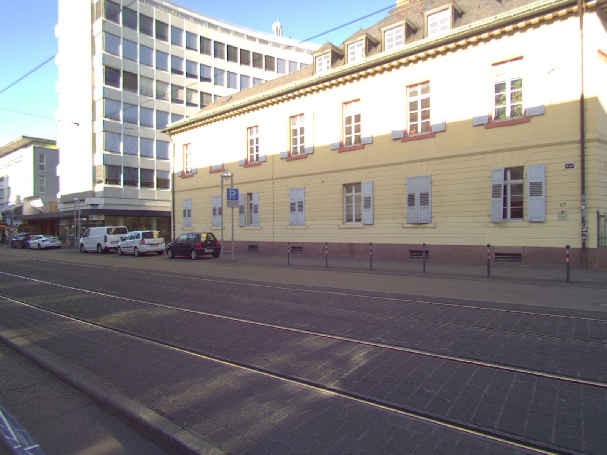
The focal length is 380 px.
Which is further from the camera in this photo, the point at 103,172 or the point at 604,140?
the point at 103,172

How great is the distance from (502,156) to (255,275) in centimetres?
1031

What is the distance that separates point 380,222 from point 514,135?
6.40m

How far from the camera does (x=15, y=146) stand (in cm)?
5647

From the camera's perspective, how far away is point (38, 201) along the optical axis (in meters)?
50.9

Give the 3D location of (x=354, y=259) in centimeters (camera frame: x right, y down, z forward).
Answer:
(246, 151, 1823)

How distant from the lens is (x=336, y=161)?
1930 centimetres

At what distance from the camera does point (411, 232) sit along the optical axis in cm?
1679

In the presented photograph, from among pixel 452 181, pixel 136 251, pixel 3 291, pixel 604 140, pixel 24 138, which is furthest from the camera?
pixel 24 138

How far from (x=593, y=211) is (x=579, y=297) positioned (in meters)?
6.52

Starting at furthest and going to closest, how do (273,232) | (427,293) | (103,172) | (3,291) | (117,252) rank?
(103,172) → (117,252) → (273,232) → (3,291) → (427,293)

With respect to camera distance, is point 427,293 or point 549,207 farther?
point 549,207

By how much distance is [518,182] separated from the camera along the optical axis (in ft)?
47.1

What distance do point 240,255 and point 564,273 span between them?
16.6 m

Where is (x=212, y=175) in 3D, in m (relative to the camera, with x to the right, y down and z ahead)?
(-6.19, -3.47, 25.77)

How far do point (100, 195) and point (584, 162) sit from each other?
38.4 metres

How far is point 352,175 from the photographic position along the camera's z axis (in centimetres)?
1871

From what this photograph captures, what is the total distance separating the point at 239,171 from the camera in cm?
2401

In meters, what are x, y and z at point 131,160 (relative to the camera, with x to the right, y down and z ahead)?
(-17.87, -6.77, 39.13)

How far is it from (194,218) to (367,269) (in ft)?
53.9

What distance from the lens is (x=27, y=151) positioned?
51010 mm

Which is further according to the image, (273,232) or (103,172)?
(103,172)

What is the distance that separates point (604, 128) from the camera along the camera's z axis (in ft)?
42.7
